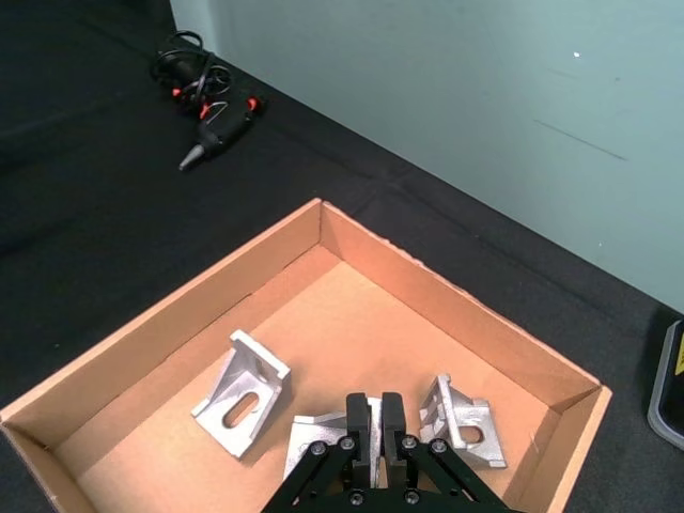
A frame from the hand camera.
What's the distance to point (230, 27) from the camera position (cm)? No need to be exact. 87
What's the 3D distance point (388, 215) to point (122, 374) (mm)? 214
